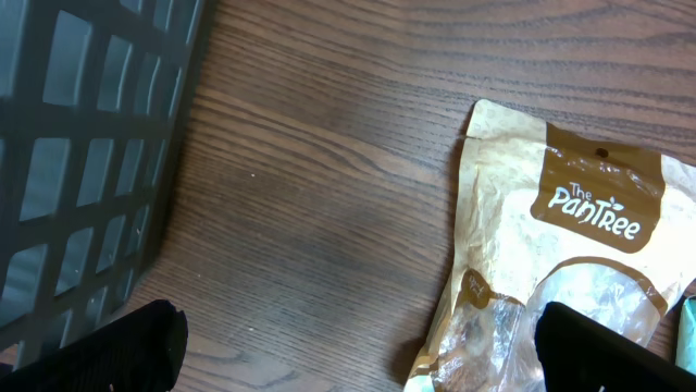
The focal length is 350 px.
Between pixel (673, 265) and pixel (497, 96), what's the distance, in centimeters?
=> roughly 13.8 cm
Between pixel (457, 296) and pixel (381, 318), what's the distance, in centimeters?
=> roughly 5.6 cm
Between pixel (266, 127) and pixel (297, 167), what's the distance, in centimeters?
=> roughly 3.1 cm
How far back from the lens is pixel (297, 167), in centimeters?
=> roughly 22.6 cm
Distance of pixel (497, 96) from the lens, in centimeters?
=> roughly 21.4 cm
